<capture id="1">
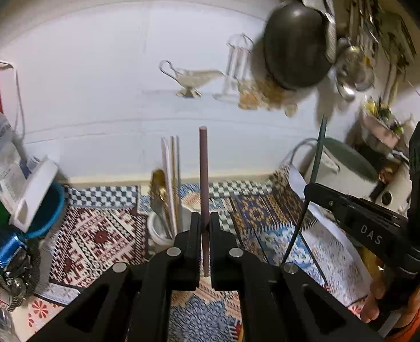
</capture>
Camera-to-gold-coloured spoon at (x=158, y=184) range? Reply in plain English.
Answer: Its depth is about 302 millimetres.
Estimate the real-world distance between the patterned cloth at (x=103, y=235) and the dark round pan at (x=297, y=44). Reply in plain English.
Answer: approx 579 millimetres
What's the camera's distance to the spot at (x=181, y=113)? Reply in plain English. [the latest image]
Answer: Approximately 371 millimetres.
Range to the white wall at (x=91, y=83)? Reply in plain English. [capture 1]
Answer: Roughly 267 millimetres.
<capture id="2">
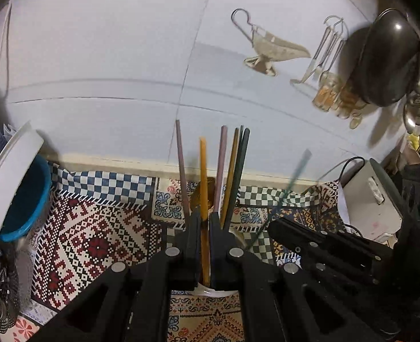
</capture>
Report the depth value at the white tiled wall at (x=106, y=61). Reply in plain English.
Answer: 169 millimetres from the camera.
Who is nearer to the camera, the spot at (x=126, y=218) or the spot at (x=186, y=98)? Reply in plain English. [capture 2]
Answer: The closer one is the spot at (x=186, y=98).
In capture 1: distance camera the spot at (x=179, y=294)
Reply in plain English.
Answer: Somewhere near 263 millimetres.
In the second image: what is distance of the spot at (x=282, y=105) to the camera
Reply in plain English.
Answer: Approximately 261 millimetres.
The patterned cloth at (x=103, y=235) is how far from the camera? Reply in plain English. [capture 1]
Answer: Maybe 323 millimetres.
